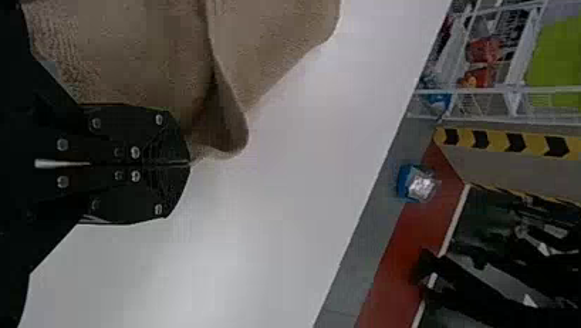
Depth to the surface at column 343, row 102, please. Use cm. Format: JSON
=> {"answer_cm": 40.6}
Please tell me the depth of the surface at column 279, row 294 as seen from the camera. Use cm. Format: JSON
=> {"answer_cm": 37.8}
Find the depth of the surface at column 392, row 40. Use cm. Format: JSON
=> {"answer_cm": 46.1}
What distance is the surface at column 398, row 213 from the camera at, in cm? Format: JSON
=> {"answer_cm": 220.3}
